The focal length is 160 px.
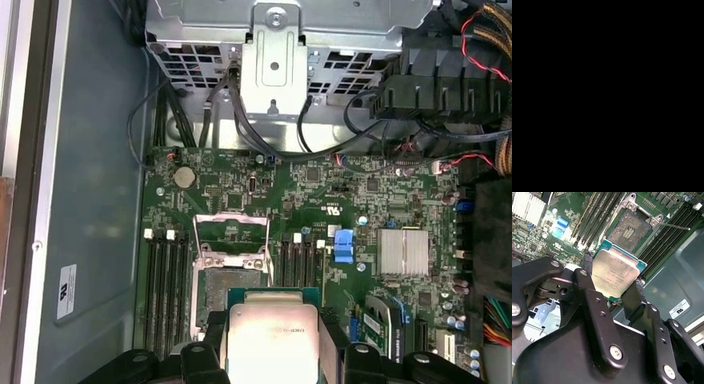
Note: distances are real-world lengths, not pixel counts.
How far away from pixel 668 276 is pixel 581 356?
252mm

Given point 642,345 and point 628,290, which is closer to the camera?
point 642,345

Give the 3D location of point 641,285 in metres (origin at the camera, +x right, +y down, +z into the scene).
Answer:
(0.031, -0.002, 0.151)

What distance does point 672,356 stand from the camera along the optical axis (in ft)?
0.260

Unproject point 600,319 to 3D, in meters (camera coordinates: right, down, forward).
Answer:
(-0.004, 0.015, 0.073)

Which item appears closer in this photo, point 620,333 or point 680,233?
point 620,333

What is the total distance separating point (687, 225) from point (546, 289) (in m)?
0.258

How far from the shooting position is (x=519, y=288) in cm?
6.9

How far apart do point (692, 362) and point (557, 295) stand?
0.293 ft

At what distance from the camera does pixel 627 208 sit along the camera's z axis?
24.6 cm

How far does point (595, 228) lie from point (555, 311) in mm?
155

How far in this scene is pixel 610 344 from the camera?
6.4 centimetres

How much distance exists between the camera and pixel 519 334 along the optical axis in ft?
0.202

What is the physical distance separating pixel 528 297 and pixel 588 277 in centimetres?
4.0

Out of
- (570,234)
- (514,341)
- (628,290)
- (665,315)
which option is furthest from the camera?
(570,234)

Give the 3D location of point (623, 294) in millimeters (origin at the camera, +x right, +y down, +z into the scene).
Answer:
(15, 6, 159)

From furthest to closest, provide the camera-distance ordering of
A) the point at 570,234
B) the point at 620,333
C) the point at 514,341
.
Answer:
1. the point at 570,234
2. the point at 620,333
3. the point at 514,341

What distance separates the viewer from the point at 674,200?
0.802 ft

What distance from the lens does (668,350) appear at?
0.082 meters

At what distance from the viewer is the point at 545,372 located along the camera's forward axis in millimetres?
49

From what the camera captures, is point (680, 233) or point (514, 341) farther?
point (680, 233)

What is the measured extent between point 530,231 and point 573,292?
22.1 cm

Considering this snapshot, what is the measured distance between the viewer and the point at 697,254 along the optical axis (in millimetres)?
248
